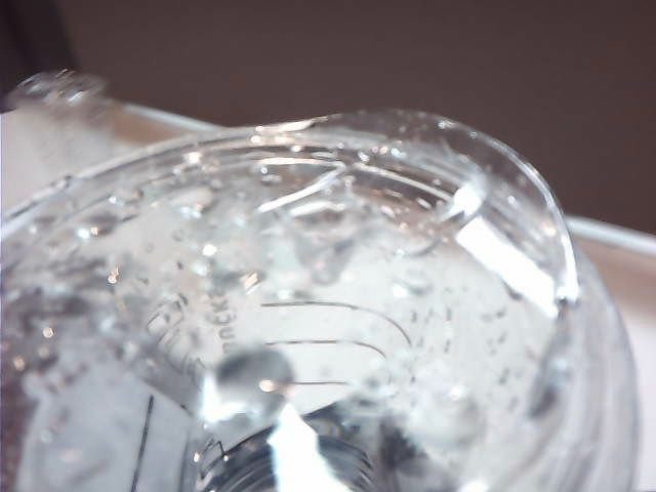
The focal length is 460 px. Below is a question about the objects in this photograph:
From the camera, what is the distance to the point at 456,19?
1.449 ft

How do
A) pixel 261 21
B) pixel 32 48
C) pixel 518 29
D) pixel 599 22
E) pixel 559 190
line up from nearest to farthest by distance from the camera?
pixel 599 22 → pixel 518 29 → pixel 559 190 → pixel 261 21 → pixel 32 48

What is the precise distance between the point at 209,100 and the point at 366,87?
0.307 m

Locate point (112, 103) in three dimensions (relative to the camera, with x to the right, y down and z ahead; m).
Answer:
(-0.436, -0.279, 0.923)

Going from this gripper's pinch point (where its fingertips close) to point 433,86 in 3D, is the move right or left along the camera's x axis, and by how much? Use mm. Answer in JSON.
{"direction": "right", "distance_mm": 113}

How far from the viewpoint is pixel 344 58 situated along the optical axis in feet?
1.770

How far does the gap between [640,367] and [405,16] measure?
1.231ft

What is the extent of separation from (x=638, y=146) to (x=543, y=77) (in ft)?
0.325

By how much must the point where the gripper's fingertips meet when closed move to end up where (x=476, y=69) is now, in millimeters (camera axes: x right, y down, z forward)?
(146, -207, 356)

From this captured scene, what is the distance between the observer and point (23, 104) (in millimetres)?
466

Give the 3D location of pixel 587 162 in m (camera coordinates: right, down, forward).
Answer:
(0.234, -0.076, 0.431)

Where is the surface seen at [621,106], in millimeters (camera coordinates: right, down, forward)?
(241, -116, 392)

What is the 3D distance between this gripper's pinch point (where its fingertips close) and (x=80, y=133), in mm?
500

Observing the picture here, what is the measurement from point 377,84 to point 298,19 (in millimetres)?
126

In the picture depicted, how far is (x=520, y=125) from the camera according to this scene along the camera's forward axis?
1.485 feet

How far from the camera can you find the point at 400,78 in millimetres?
508

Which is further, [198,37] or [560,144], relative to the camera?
[198,37]

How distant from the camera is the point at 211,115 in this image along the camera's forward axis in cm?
75.0

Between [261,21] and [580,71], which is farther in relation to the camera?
[261,21]

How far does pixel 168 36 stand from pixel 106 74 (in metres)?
0.249

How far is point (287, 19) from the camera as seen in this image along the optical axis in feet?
1.846

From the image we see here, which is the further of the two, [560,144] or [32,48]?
[32,48]

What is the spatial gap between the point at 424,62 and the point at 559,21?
13.1 centimetres

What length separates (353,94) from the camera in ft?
1.829

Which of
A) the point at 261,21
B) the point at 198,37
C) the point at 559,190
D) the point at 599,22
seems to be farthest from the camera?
the point at 198,37

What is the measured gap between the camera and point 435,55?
472mm
